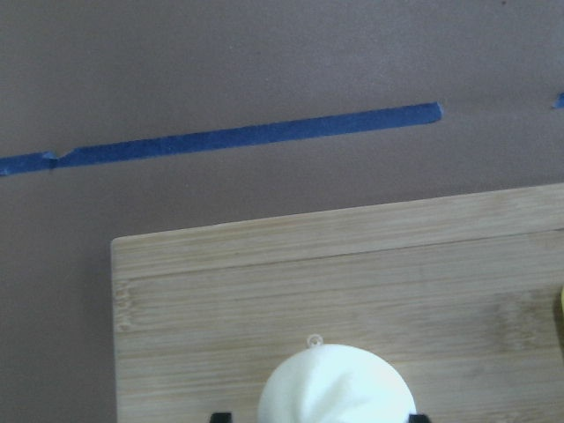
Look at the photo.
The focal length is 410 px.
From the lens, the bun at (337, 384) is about 14.0 centimetres away.
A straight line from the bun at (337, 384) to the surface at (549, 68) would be 17.8 centimetres long.
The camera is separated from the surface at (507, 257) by 16.9 centimetres.
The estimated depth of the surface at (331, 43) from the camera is 20.8 centimetres.
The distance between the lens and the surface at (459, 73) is 20.0 centimetres.
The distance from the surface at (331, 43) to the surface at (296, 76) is 2.5 centimetres.
